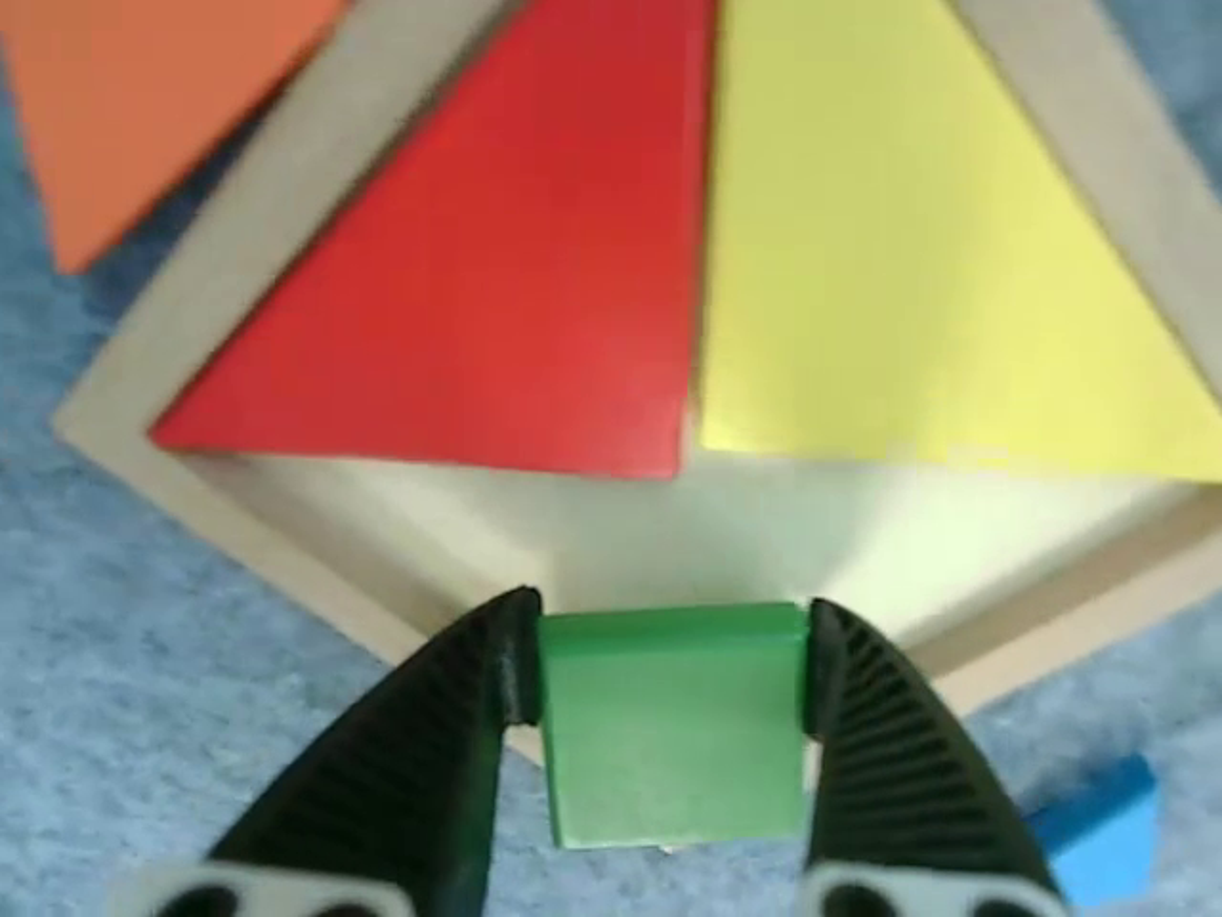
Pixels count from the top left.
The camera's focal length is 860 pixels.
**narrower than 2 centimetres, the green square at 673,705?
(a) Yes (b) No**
(b)

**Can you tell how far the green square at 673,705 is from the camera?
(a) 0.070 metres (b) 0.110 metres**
(b)

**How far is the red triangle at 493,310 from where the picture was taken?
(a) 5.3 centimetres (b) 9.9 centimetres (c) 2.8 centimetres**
(b)

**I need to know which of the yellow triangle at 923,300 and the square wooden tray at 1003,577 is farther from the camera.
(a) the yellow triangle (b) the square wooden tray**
(b)

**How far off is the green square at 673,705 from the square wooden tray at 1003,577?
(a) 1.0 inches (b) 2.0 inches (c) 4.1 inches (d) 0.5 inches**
(b)

